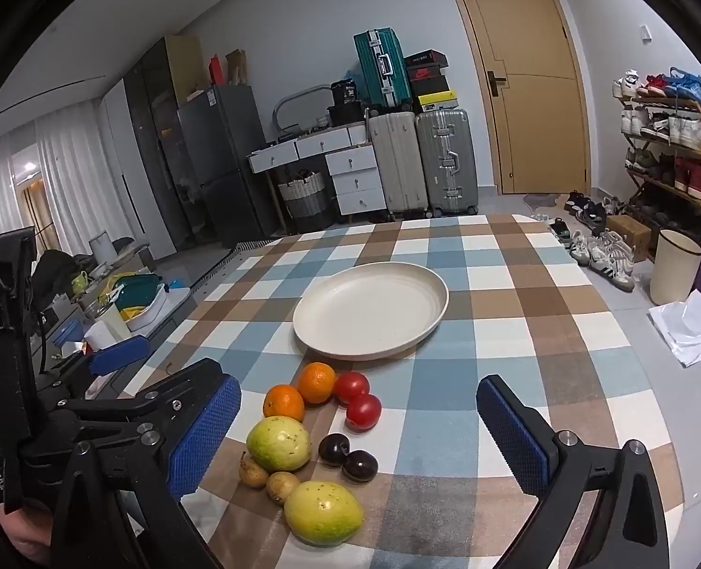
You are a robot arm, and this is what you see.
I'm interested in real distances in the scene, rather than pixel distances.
How far from point x=187, y=190 is point x=444, y=488? A rough figure will do.
Answer: Estimated: 306 centimetres.
Looking at this photo, is point x=360, y=393 or point x=119, y=285 farther from where the picture was taken?
Answer: My answer is point x=119, y=285.
how far apart point x=119, y=285 and point x=478, y=376
A rough figure will do.
Answer: Straight line: 110 centimetres.
Estimate how far from the lens point x=275, y=112 is. A rough figure will do.
Answer: Maybe 216 centimetres.
depth of point x=358, y=270
A rough figure will do.
Answer: Maybe 44 centimetres.
